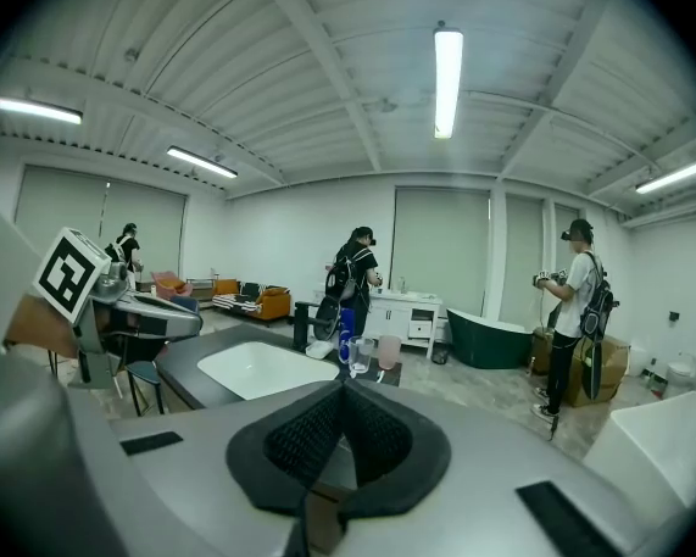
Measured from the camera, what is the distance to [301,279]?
343.6 cm

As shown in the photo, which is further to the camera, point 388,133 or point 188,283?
point 188,283

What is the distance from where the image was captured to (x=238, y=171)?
3109 millimetres

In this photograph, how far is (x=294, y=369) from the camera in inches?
22.70

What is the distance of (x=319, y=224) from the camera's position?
332.3cm

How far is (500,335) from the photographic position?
180.1 cm

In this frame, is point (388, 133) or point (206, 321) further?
point (206, 321)

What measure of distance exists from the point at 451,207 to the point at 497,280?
135.5 centimetres

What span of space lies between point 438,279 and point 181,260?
523.2 cm

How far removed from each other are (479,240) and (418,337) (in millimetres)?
1829

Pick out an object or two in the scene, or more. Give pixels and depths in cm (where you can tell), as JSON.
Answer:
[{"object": "sink", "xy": [265, 367], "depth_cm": 59.9}, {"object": "clear cup", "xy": [361, 355]}, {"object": "pink cup", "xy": [389, 350], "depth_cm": 56.9}]

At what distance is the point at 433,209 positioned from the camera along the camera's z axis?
278.9cm

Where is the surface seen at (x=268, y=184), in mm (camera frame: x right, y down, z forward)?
(-1674, -2015, 3541)

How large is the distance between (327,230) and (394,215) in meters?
1.203

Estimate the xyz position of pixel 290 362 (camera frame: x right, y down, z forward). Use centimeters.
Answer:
(-20.8, 30.4, 61.3)

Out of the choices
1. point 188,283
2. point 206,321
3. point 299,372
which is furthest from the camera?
point 188,283

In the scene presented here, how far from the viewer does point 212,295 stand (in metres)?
3.634

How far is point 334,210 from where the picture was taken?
127.55 inches
